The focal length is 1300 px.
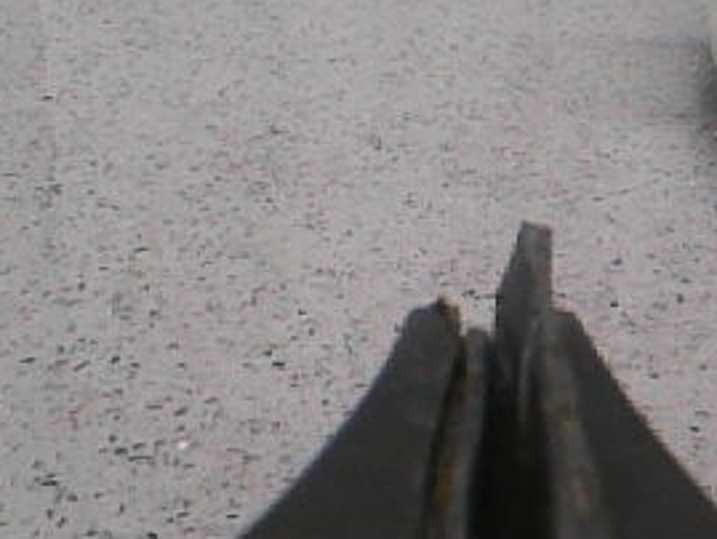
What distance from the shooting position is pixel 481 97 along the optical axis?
0.40 m

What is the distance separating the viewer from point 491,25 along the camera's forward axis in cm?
45.6

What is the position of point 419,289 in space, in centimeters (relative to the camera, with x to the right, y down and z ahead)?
(1.4, 0.5, 29.9)

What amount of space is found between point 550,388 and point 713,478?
0.514 feet

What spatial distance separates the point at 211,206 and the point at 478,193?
0.224 ft

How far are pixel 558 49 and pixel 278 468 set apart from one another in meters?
0.24

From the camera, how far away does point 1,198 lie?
1.087 ft

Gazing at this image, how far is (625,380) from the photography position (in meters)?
0.27

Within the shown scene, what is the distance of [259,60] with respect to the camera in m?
0.42

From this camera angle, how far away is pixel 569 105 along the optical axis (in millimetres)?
395

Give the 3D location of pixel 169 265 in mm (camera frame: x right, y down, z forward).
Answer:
(-43, -1, 306)

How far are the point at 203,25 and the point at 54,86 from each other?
0.07m

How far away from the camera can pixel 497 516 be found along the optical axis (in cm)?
10.8

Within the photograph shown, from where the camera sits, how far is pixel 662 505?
0.08 m

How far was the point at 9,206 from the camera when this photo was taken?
0.33 m

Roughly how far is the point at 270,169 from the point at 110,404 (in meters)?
0.11

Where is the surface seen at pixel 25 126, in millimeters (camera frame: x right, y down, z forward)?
(-90, -40, 369)

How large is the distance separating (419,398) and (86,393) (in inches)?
6.82
